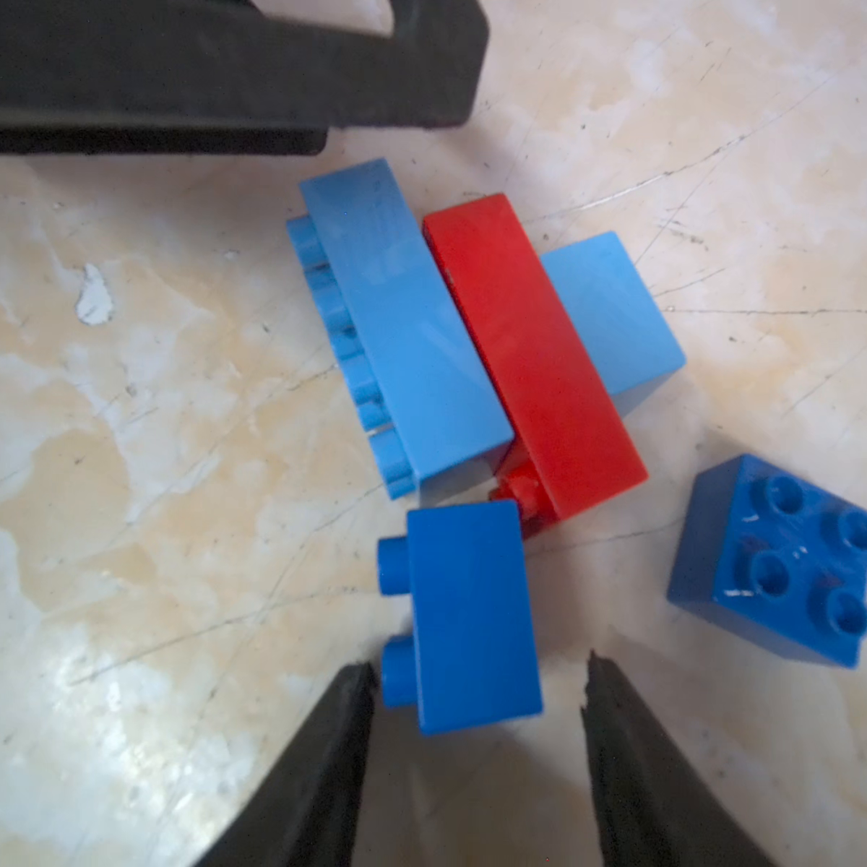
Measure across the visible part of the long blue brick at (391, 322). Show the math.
Real span ≈ 2.4 cm
Edges: (333, 348), (450, 298)
Apparent span = √((450 - 333)² + (348 - 298)²) = 127 px
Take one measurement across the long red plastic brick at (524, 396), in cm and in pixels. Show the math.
Real span ≈ 6.3 cm
Edges: (433, 214), (582, 510)
Apparent span = √((582 - 433)² + (510 - 214)²) = 331 px
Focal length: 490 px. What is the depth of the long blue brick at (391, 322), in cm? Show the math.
Distance = focal length × real span / apparent span = 490 × 2.4 / 127 = 9.3 cm
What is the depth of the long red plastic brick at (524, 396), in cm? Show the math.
Distance = focal length × real span / apparent span = 490 × 6.3 / 331 = 9.3 cm
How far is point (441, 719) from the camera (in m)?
0.078
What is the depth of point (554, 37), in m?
0.170
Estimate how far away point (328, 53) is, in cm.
6.2
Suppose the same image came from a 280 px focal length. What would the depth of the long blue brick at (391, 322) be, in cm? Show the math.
Distance = focal length × real span / apparent span = 280 × 2.4 / 127 = 5.3 cm
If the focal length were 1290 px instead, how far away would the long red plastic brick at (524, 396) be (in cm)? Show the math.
Distance = focal length × real span / apparent span = 1290 × 6.3 / 331 = 24.6 cm
